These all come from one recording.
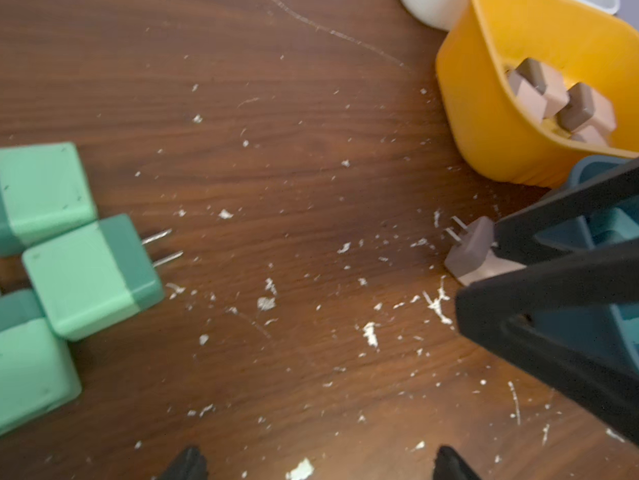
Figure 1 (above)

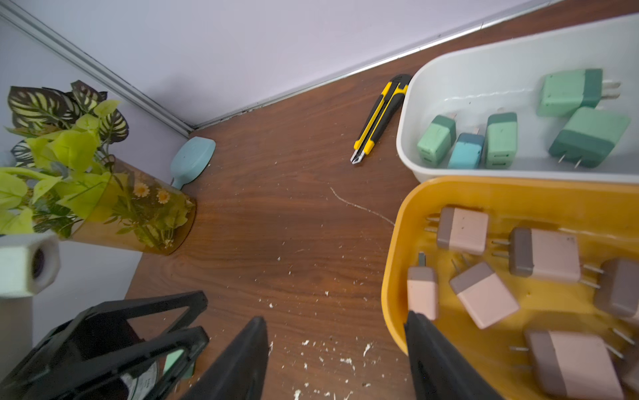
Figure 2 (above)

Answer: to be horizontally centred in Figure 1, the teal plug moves right.
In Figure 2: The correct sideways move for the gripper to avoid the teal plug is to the left.
